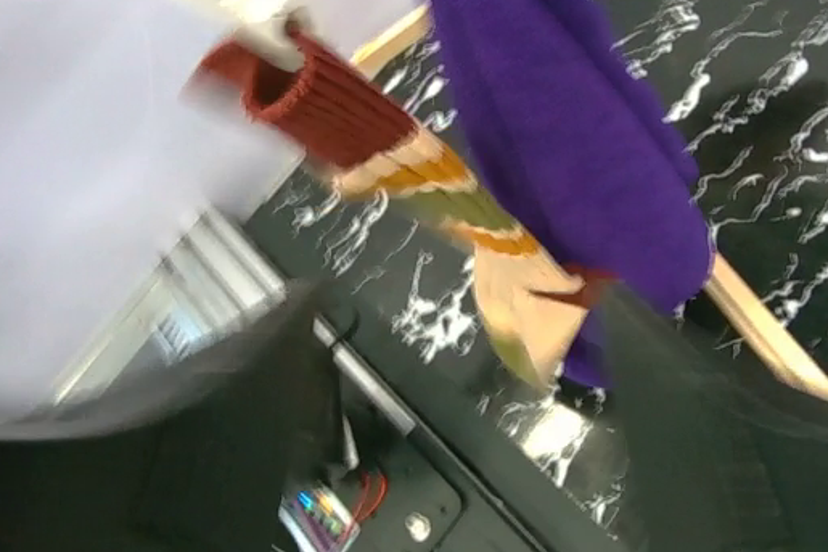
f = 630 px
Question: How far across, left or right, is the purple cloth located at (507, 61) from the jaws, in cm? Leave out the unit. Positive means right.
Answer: 1.6

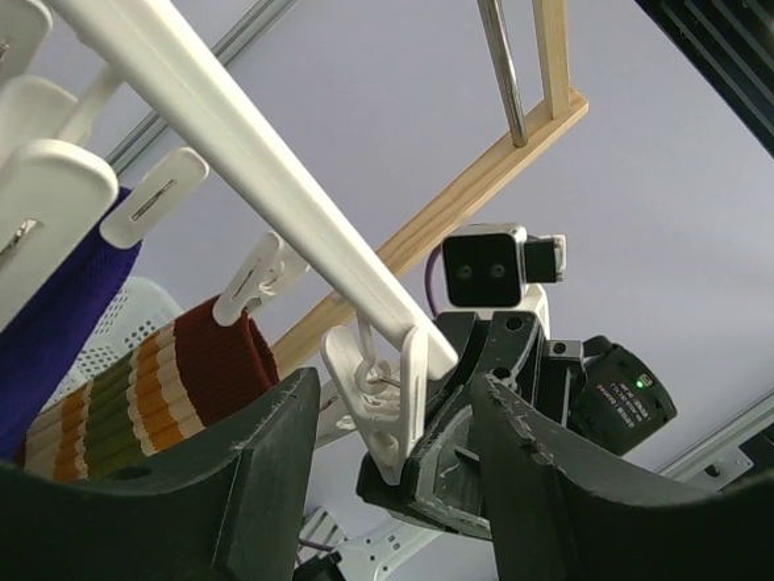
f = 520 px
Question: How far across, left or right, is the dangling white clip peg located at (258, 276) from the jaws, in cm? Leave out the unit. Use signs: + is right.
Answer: -5.2

